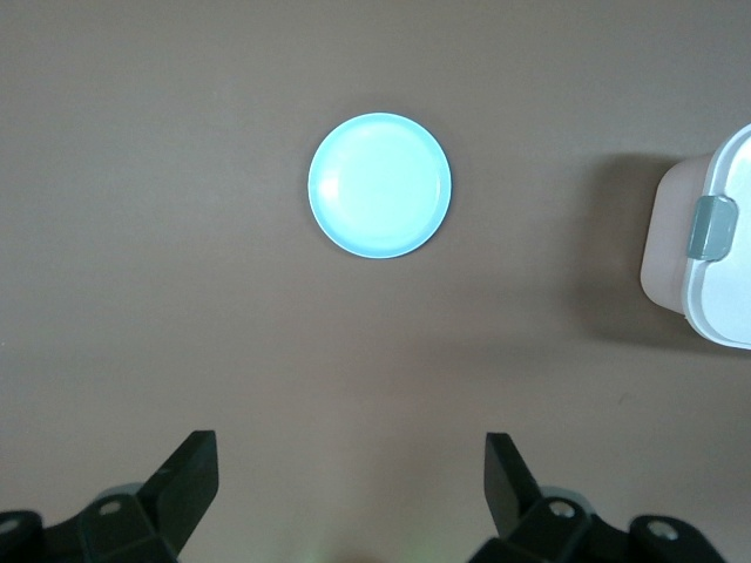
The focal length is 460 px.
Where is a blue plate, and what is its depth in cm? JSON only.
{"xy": [378, 183], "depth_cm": 60.2}
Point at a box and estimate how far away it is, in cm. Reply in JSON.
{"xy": [709, 252], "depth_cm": 46.0}
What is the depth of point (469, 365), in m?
0.638
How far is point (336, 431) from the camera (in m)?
0.653
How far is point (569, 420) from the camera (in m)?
0.648
